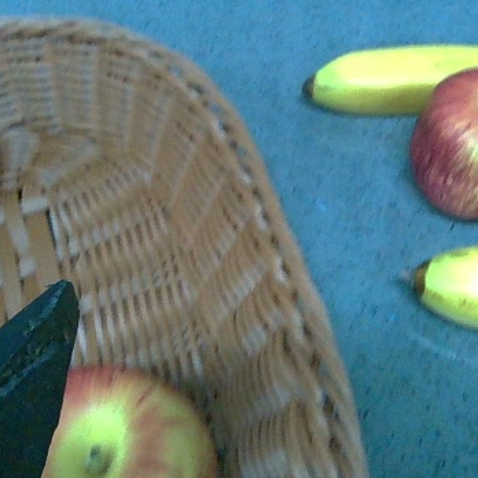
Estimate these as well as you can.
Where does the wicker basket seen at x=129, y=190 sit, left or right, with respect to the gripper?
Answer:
Left
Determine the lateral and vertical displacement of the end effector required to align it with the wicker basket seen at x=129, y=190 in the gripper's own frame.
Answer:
70 millimeters left; 78 millimeters down
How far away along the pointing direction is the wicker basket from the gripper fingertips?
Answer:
162 millimeters
